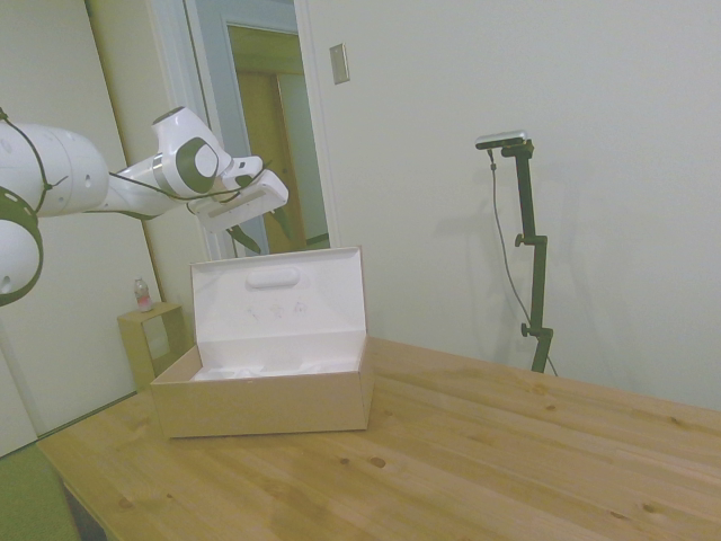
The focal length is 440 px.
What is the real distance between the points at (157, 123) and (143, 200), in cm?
13.6
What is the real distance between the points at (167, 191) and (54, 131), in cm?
22.7
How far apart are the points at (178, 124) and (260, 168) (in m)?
0.16
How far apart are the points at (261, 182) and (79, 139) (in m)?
0.35
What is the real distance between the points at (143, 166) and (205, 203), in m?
0.17
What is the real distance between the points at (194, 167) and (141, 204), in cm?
12.2
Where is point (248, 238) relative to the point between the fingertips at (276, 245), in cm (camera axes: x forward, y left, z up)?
-2.4, 5.8, 1.4
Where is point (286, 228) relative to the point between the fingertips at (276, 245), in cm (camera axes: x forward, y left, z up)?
-4.8, -3.1, 3.4
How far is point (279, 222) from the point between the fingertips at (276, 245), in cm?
7.7
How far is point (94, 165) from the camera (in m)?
0.55
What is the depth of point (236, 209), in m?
0.92
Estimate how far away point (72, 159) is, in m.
0.53
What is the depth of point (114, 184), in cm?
73.3
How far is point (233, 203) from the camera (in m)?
0.91
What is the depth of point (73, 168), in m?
0.53
